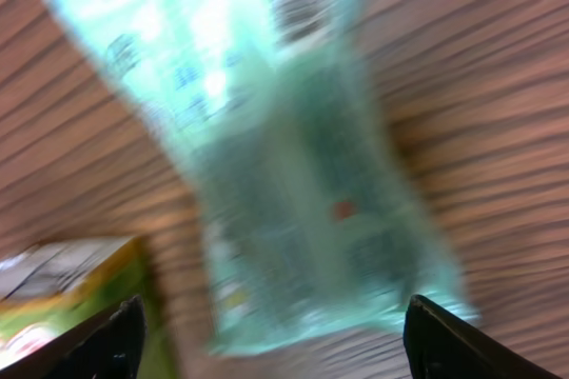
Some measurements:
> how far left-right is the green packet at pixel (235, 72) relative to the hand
Left by 1.2 centimetres.
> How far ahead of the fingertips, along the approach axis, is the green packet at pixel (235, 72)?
4.5 centimetres.
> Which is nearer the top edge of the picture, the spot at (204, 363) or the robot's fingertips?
The robot's fingertips.
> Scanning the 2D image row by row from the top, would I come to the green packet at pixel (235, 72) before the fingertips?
Yes.
